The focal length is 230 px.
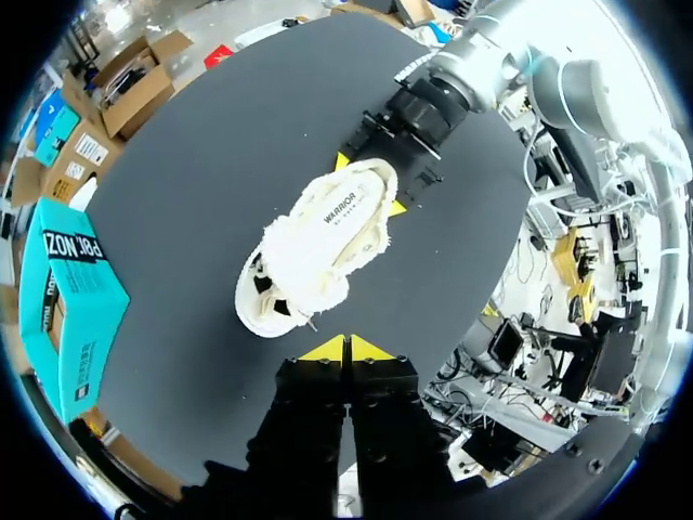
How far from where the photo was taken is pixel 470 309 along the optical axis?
34.5 centimetres

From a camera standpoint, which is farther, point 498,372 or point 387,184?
point 498,372

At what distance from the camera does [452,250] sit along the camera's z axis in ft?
1.12

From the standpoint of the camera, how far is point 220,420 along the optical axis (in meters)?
0.24

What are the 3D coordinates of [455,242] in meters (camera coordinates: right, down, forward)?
(0.173, -0.020, 0.344)

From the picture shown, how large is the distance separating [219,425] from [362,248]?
353 millimetres

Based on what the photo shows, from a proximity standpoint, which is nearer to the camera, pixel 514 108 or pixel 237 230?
pixel 237 230

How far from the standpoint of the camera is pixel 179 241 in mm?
256

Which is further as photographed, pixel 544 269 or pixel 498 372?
pixel 544 269

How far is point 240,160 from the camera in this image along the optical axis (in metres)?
0.28

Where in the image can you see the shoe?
(319,233)

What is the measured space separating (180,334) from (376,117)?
1.316 ft

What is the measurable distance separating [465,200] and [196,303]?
1.478 ft

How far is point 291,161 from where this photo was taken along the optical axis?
0.974 ft

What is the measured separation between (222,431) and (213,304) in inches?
8.68

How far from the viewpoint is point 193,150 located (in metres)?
0.27

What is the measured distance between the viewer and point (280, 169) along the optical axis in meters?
0.29

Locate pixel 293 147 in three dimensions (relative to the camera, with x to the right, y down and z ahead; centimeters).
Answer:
(-7.9, -15.4, 29.9)
